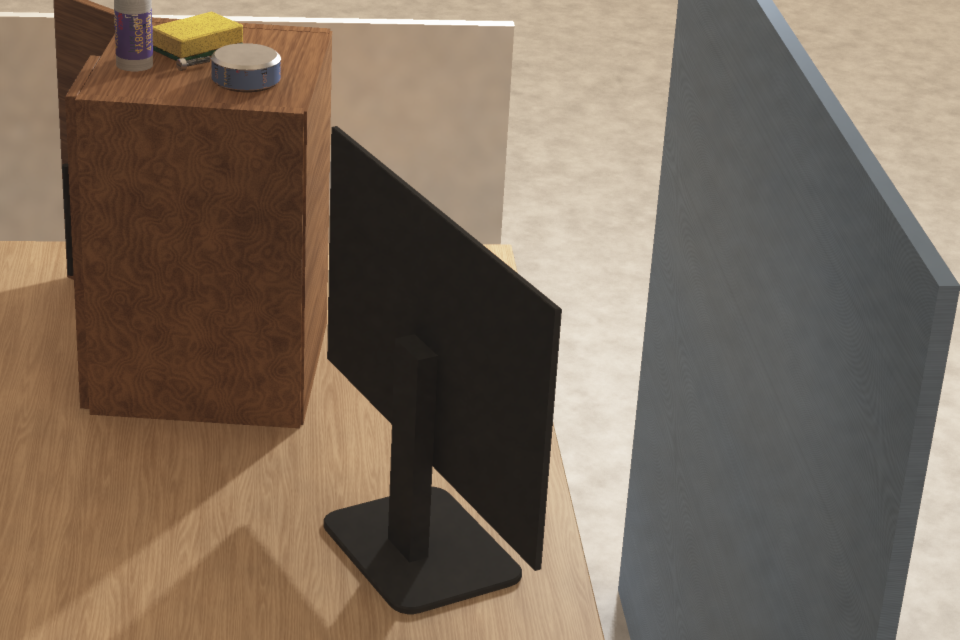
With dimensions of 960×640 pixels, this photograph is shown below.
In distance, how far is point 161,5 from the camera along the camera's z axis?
600.1cm

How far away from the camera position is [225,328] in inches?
100.31

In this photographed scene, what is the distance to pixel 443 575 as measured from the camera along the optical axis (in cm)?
232.2

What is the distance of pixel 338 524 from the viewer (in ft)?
7.884

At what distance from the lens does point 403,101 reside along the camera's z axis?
10.596 feet

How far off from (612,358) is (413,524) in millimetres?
1933

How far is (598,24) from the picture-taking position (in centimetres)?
605.3

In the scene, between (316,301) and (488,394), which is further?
(316,301)

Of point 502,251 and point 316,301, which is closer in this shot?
point 316,301

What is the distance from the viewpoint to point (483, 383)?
84.46 inches

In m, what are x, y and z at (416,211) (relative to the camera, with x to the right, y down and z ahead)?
(-0.070, -0.119, 2.207)

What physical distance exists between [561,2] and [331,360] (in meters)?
3.884

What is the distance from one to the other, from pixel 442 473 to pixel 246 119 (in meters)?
0.497

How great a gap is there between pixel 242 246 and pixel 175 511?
1.107ft

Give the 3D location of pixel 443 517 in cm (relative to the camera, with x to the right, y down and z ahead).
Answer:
(-4.4, 23.9, 242.8)

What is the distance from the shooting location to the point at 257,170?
8.018ft
